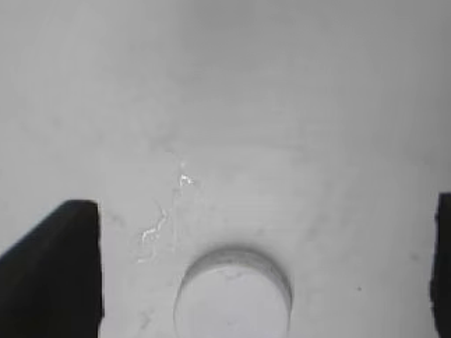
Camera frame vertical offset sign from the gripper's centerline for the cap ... Down.
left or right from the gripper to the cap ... Left.
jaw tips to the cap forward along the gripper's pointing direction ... 85 millimeters.
